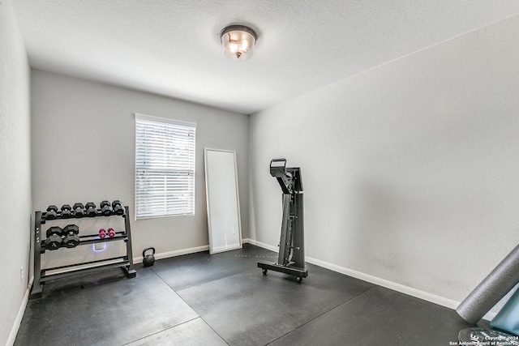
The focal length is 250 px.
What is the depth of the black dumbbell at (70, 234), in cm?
283.9
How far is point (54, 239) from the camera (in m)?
2.764
